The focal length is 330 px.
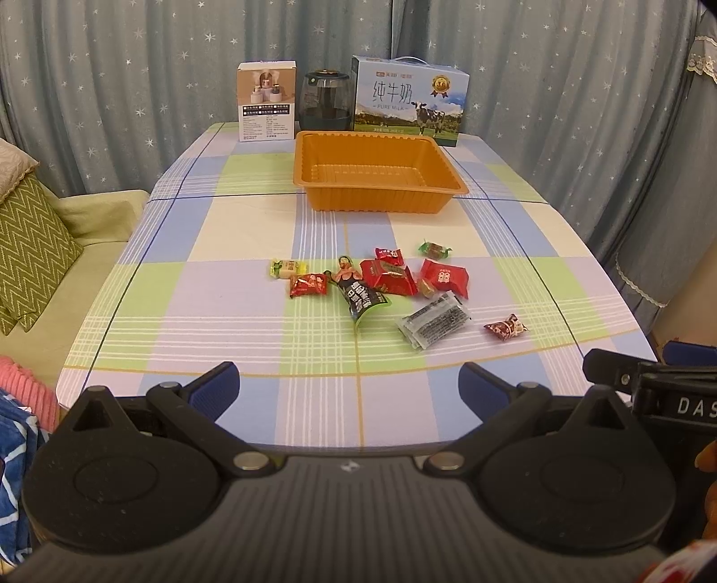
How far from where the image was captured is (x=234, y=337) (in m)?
0.341

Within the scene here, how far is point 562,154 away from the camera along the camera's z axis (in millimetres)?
1062

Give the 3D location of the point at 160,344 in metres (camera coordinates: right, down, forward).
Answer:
(-0.208, 0.066, 0.322)

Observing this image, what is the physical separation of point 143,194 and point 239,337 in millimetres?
837

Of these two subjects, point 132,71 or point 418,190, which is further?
point 132,71

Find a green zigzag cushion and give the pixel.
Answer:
[32, 251]

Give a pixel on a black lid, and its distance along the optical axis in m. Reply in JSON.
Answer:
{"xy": [327, 74], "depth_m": 0.649}

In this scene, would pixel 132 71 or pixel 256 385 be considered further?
pixel 132 71

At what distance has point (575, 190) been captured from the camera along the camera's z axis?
1110 mm

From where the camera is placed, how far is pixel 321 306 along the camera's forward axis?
38.1cm

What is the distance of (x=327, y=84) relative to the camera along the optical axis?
25.83 inches

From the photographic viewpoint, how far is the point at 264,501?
0.157 ft

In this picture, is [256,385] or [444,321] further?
[444,321]

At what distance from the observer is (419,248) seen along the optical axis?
0.473 meters

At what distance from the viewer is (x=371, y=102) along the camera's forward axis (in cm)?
69.7

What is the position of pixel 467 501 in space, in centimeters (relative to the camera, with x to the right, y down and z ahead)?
(2.1, 3.8, 4.7)

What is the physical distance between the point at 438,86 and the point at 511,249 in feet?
1.489

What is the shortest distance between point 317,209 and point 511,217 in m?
0.356

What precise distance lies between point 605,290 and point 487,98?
0.737 meters
